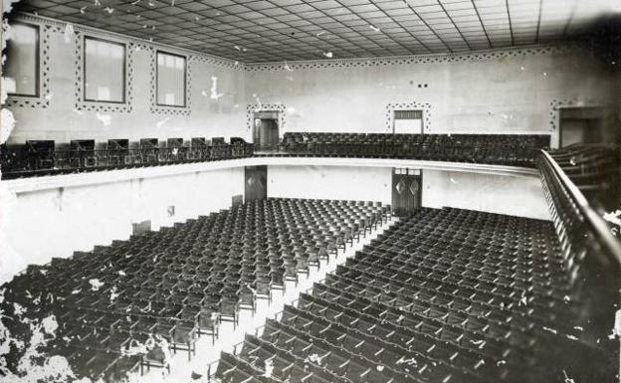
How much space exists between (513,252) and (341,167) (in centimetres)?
1114

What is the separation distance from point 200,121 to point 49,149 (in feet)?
30.0

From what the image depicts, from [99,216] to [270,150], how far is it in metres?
8.45

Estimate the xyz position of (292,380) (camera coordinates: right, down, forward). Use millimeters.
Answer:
(-264, 2708, 6855)

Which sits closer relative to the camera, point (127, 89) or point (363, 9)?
point (363, 9)

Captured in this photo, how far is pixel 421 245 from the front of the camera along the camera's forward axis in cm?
1465

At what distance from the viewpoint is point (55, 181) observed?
490 inches

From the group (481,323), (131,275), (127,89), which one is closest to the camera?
(481,323)

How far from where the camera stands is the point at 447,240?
15219 mm

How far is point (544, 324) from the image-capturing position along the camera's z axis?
8883 millimetres

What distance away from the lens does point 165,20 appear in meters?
15.2

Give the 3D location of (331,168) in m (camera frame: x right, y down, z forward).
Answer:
(1.06, -1.13, 23.70)

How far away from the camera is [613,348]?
318 centimetres

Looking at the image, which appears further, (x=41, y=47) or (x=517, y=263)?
(x=41, y=47)

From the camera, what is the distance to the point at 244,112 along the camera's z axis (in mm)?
25016

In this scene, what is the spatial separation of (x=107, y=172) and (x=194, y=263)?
388cm

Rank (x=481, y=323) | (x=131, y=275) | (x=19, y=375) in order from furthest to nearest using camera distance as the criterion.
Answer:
(x=131, y=275) → (x=481, y=323) → (x=19, y=375)

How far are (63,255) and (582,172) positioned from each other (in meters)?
14.3

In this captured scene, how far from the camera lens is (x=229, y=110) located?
24.0m

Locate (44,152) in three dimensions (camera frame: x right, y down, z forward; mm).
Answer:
(-6916, -1008, 12438)

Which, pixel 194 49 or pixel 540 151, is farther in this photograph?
pixel 194 49

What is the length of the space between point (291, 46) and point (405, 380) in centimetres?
1594

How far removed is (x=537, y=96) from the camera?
1931 cm
